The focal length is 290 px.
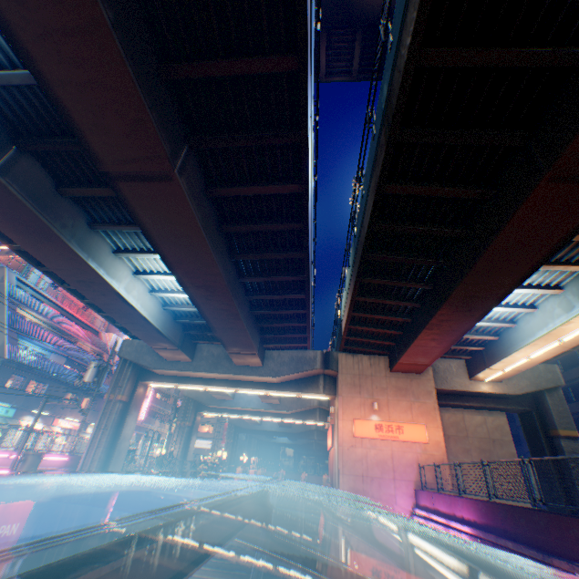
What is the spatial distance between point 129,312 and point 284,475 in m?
18.8

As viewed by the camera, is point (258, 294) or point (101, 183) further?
point (258, 294)

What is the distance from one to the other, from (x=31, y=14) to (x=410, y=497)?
23.4 m

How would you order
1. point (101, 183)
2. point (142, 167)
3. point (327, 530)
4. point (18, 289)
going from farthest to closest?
point (18, 289), point (327, 530), point (101, 183), point (142, 167)

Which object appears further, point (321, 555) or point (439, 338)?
point (439, 338)

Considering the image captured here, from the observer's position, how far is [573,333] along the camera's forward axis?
13.4 m

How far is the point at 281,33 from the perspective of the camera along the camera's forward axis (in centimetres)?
640

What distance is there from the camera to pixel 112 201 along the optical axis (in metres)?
10.9

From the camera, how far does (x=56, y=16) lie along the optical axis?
5.10m

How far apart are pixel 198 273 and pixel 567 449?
2451 cm

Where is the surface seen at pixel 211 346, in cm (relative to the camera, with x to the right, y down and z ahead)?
(-612, 440, 2273)

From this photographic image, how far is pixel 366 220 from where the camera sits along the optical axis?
11.3 meters

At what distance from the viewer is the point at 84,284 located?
13.3 meters

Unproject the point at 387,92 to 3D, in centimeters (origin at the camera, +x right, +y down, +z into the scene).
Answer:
(272, -550, 814)

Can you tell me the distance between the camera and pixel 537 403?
2014 centimetres

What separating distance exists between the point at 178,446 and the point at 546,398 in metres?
33.9

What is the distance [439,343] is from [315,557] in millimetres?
13433

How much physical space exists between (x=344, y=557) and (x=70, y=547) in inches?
638

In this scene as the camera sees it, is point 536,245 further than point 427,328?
No

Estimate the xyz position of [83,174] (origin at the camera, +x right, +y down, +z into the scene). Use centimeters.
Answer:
(-706, -394, 997)

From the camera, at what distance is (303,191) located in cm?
968

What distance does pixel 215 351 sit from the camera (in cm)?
2248

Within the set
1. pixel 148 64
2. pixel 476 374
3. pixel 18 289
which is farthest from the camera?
pixel 18 289
